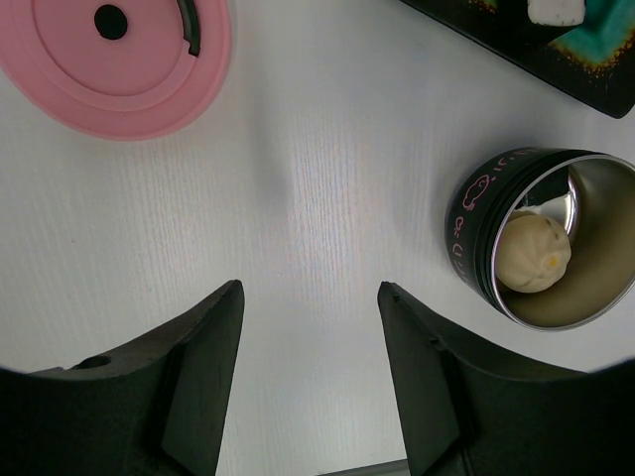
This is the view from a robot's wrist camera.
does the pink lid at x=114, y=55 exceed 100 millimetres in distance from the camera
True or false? true
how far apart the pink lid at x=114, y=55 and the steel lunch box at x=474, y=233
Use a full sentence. The vector from the pink lid at x=114, y=55 to the steel lunch box at x=474, y=233 has a length of 237 millimetres.
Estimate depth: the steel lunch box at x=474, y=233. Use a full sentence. In this image, the depth of the steel lunch box at x=474, y=233 is roughly 250 millimetres.
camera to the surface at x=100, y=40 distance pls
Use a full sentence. The camera's distance to the surface at x=100, y=40 comes out to 205 millimetres.
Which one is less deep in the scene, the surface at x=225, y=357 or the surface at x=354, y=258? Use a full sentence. From the camera's viewpoint, the closer of the surface at x=225, y=357 and the surface at x=354, y=258 is the surface at x=225, y=357.
